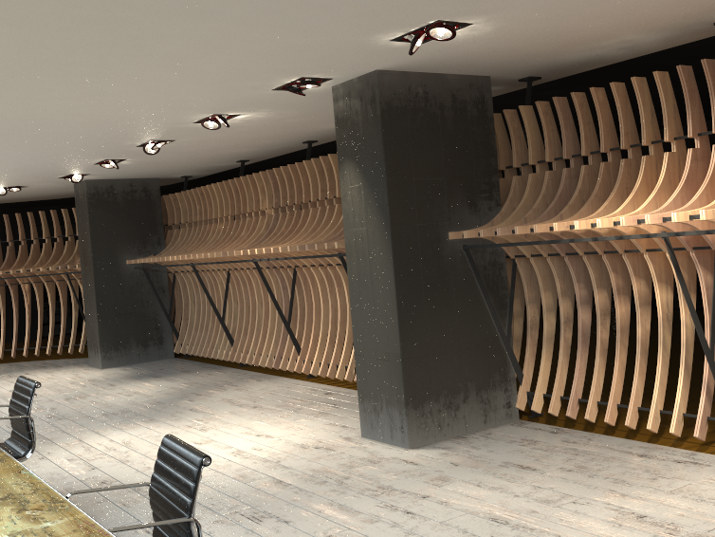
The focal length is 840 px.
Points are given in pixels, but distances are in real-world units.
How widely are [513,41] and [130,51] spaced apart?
2442mm

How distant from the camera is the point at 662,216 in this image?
16.2 feet

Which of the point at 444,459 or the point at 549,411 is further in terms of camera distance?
the point at 549,411

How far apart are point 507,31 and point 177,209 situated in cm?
862

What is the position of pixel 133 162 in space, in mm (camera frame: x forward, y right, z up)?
(10713, -2839, 1343)

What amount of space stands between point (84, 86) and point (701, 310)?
10.6 metres

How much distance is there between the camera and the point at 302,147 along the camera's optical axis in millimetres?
10549

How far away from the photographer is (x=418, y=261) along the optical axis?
6249 mm

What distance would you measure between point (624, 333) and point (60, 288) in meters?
10.9

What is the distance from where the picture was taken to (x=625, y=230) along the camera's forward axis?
5.58 meters

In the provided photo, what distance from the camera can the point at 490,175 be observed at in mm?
6663

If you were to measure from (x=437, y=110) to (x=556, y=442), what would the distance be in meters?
2.60

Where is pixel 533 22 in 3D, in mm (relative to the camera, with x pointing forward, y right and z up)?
(5027, 1067, 1493)

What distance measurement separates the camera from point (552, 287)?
6.73 m

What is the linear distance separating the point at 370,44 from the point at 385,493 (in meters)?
2.79

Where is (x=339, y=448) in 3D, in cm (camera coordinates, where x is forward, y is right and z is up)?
(640, -14, -135)

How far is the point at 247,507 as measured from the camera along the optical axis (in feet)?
16.9

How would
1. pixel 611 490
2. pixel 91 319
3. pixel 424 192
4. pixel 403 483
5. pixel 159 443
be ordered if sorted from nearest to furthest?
1. pixel 611 490
2. pixel 403 483
3. pixel 424 192
4. pixel 159 443
5. pixel 91 319

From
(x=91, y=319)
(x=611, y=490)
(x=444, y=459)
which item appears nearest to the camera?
(x=611, y=490)

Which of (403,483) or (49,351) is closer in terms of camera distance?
(403,483)

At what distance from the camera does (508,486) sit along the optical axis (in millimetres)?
5068

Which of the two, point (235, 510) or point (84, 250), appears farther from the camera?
point (84, 250)

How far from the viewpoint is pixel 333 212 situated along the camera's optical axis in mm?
9264
